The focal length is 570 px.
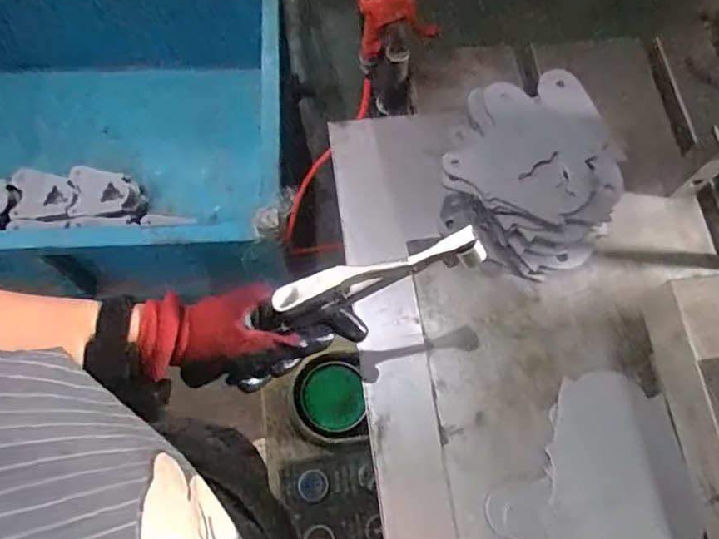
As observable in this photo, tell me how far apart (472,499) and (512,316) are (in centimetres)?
17.4

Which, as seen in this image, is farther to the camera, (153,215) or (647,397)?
(153,215)

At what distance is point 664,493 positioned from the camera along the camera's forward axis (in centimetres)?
47.9

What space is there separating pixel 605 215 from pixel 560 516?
27.6cm

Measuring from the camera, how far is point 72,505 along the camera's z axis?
245 millimetres

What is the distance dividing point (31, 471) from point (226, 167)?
1.578m

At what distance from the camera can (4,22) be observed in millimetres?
1573

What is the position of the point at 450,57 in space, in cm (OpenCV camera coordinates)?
(11.0, -25.4, 68.7)

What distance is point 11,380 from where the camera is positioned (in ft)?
0.851

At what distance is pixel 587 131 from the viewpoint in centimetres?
57.2

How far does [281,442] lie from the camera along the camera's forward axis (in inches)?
22.71

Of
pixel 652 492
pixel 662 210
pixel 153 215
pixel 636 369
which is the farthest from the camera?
pixel 153 215

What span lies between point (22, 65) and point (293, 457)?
156.5 centimetres

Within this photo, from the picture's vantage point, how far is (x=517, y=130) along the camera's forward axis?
1.883ft

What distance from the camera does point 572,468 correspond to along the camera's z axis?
0.494 m

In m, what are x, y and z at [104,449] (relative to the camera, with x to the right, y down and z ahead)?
(-0.118, 0.084, 0.273)

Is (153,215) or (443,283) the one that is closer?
(443,283)

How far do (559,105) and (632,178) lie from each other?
6.43 inches

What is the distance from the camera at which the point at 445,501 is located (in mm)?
499

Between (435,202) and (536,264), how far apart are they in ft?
0.420

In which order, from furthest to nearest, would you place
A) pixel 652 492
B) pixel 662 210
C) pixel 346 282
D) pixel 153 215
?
pixel 153 215
pixel 662 210
pixel 652 492
pixel 346 282

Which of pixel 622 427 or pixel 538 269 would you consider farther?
pixel 538 269

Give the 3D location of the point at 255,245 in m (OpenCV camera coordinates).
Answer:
(-0.200, -0.046, 1.129)
